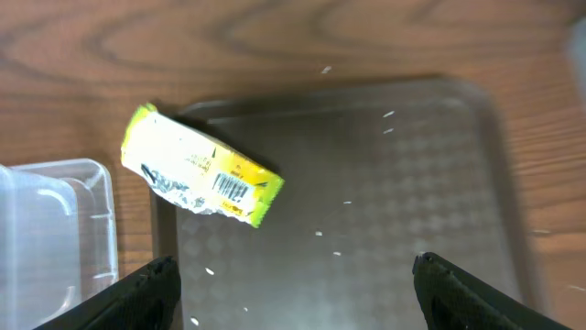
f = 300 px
### Work out how long the yellow-green snack wrapper is.
[1] 18.4 centimetres
[2] 12.6 centimetres
2

### In the real world, how wide is the yellow-green snack wrapper?
[1] 5.8 centimetres
[2] 8.3 centimetres
1

### Report the depth value at the yellow-green snack wrapper.
[1] 12.5 centimetres
[2] 22.3 centimetres
2

